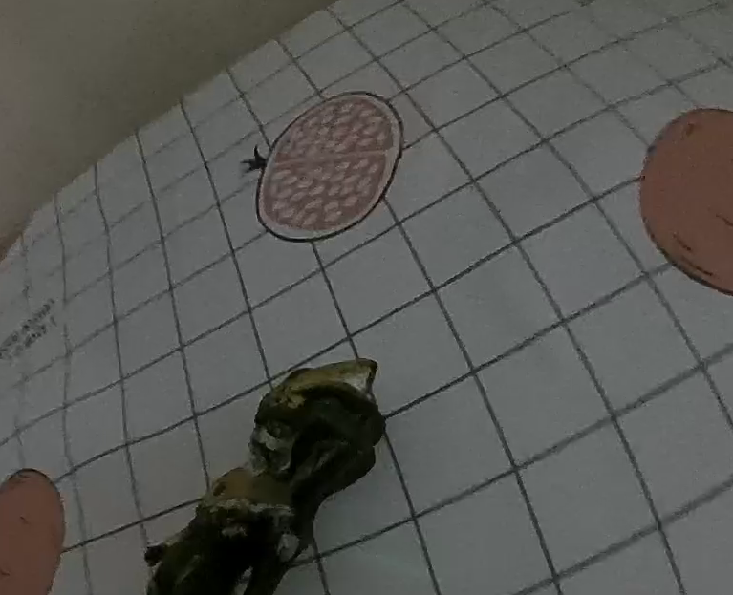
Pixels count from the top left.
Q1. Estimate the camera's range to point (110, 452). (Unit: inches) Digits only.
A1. 7.5

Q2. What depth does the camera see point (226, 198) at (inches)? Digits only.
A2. 9.1

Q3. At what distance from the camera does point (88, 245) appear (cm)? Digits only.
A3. 25.6

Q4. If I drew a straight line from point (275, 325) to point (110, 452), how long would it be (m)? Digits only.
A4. 0.077

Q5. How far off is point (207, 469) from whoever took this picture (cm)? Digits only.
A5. 17.1

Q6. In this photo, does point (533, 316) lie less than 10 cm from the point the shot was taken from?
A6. no

